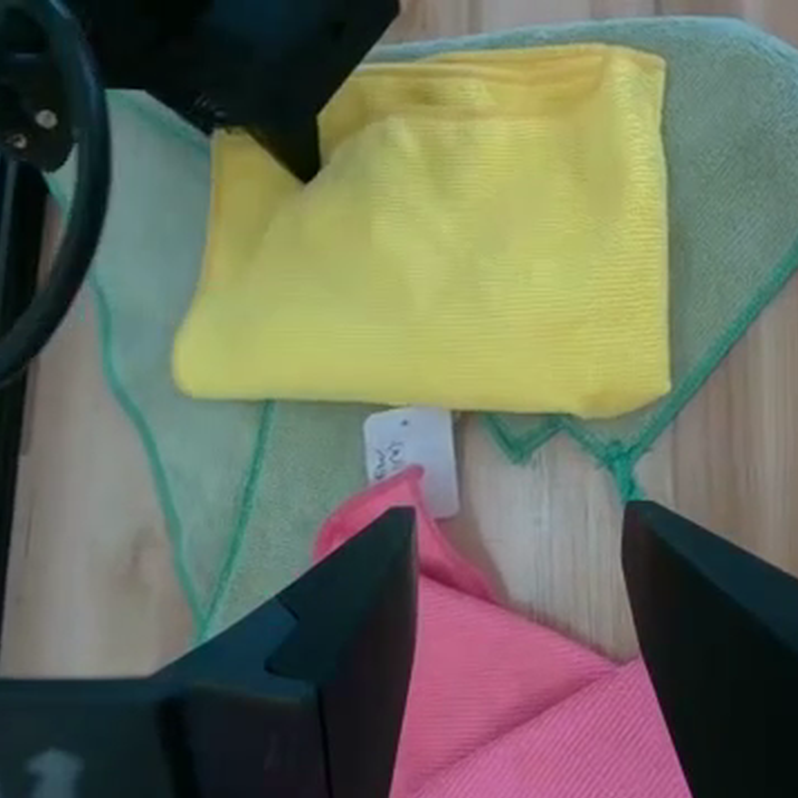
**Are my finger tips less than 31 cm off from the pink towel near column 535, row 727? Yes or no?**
yes

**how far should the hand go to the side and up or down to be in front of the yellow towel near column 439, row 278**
left 1.5 cm, up 0.9 cm

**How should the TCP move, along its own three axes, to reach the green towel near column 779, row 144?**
right 11.1 cm, up 5.7 cm, forward 18.8 cm

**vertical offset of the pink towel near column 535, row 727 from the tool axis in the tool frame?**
down 14.4 cm

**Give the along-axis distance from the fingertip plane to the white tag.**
~17.6 cm

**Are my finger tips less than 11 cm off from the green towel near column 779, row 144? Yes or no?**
no

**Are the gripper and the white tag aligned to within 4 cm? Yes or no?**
no

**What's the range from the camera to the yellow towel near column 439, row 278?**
~27.3 cm

